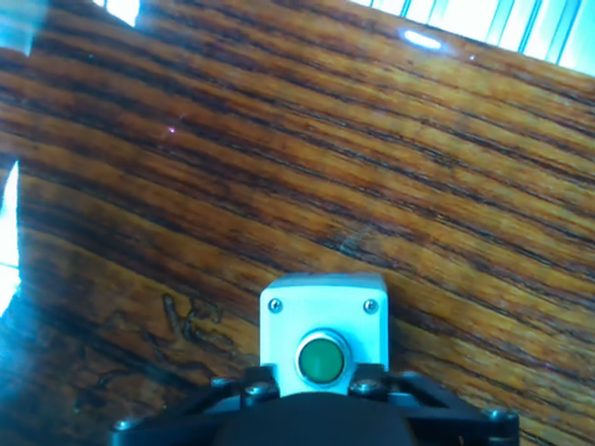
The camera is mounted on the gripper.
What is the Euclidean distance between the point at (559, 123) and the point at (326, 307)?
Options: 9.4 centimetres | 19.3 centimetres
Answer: 19.3 centimetres
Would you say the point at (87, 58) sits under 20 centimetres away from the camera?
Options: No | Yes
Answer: No
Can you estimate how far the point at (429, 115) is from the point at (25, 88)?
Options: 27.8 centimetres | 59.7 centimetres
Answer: 27.8 centimetres
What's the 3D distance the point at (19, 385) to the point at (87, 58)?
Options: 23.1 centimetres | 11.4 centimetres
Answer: 23.1 centimetres
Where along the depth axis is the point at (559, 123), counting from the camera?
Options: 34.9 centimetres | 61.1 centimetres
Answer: 34.9 centimetres
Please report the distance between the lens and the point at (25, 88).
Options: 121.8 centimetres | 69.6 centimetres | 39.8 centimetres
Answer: 39.8 centimetres
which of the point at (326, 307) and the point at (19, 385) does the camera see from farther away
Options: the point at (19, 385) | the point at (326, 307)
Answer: the point at (19, 385)
